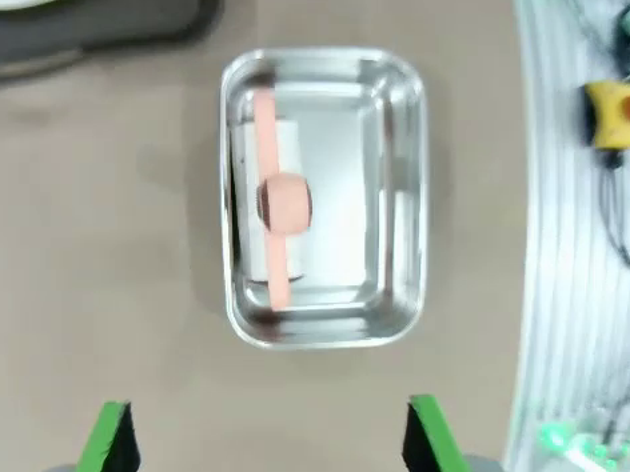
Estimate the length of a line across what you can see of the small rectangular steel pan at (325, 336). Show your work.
Real size ≈ 18.8 cm
Opposite edges: (324, 47), (324, 347)
Size in pixels = 347 - 47 = 300 px
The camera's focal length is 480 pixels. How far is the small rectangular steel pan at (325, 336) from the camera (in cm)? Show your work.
Distance = focal length * real size / size in pixels = 480 * 18.8 / 300 = 30.1 cm
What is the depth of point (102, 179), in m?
0.34
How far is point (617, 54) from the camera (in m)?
0.47
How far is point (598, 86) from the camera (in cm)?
44.3
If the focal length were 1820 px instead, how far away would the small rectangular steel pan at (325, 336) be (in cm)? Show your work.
Distance = focal length * real size / size in pixels = 1820 * 18.8 / 300 = 114.1 cm
